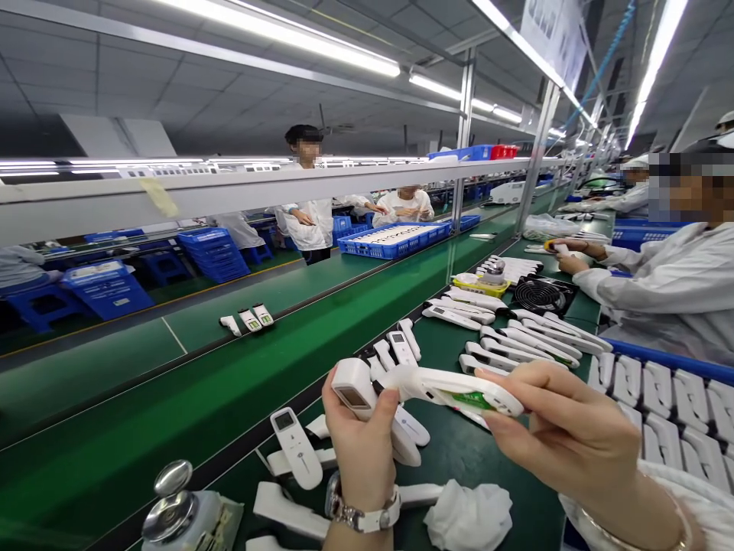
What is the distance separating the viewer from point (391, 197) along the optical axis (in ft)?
5.49

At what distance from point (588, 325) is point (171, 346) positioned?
1144 millimetres

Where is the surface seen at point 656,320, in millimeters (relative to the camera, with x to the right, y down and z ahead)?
(799, 167, 698)

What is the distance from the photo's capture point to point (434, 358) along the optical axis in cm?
52.5

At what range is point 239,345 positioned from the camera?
0.64 meters

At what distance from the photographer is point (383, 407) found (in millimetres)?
218

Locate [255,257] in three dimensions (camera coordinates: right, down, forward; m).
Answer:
(-1.589, -0.337, 3.321)

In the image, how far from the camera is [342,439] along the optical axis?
0.696 feet

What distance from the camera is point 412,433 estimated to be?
1.187 ft

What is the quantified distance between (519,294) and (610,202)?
6.628 feet

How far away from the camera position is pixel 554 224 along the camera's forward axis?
1.24 metres

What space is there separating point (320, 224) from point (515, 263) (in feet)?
4.41

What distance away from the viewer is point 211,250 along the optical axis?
9.066ft

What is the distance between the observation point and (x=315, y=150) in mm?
1549

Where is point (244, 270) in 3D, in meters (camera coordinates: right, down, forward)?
(-1.575, -0.091, 2.990)
